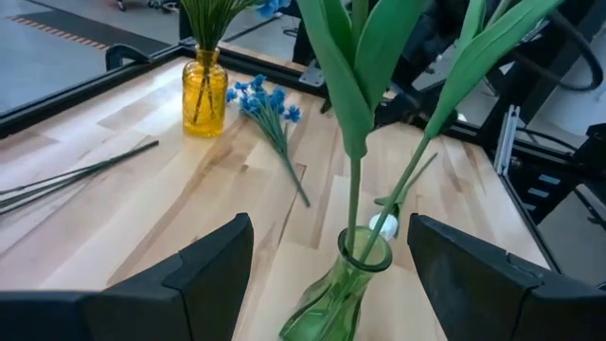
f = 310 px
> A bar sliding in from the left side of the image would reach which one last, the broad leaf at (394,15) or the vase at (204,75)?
the broad leaf
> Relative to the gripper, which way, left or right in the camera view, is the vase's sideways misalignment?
left
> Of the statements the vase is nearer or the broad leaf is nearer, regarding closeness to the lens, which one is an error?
the vase is nearer
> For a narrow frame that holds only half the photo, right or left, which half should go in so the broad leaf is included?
right
